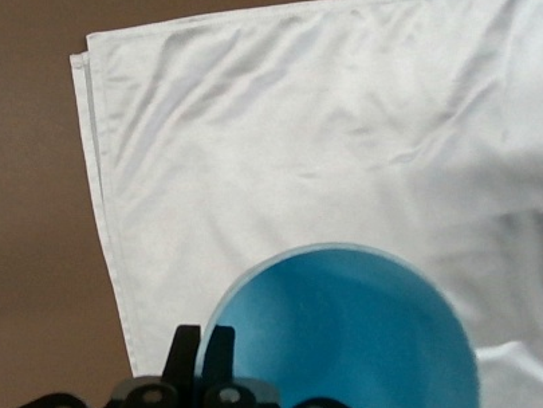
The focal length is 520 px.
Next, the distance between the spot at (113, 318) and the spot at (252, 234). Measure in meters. I get 0.152m.
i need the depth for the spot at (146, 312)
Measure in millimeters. About 483mm.
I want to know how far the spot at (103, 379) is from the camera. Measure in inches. Close to 19.2in.
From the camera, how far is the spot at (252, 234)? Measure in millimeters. Roughly 484mm.
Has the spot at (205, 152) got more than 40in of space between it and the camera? Nope
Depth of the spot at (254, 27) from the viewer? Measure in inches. It's roughly 17.9in from the lens.
